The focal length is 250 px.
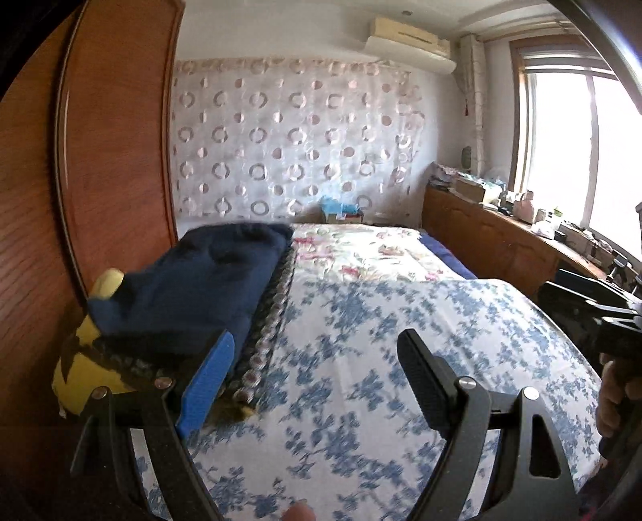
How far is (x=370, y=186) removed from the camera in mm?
2064

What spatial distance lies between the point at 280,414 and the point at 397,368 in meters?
0.137

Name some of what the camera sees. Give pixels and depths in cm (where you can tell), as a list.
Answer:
- yellow cloth (80, 361)
- wooden wardrobe (100, 160)
- cluttered wooden cabinet (502, 236): 128.7 cm
- dark navy garment (200, 280): 24.3 cm

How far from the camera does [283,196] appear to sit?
2.013 meters

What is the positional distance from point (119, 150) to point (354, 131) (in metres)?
1.755

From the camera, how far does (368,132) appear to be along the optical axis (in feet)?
6.003

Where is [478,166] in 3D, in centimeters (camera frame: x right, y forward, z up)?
(147.3, 173.0, 93.7)

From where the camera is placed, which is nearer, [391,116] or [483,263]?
[483,263]

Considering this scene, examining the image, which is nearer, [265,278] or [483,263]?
[265,278]

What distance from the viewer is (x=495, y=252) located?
134.9cm

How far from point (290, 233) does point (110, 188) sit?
0.705 metres

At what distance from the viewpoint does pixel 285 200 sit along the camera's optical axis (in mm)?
2030

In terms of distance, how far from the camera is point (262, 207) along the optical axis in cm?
203.0

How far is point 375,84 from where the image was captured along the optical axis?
1627mm

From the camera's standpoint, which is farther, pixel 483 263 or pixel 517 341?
pixel 483 263

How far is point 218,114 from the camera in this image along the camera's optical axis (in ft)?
5.271

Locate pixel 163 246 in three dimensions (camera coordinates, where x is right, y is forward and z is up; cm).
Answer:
(-72.3, 102.8, 11.7)

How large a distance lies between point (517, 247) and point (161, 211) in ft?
6.528
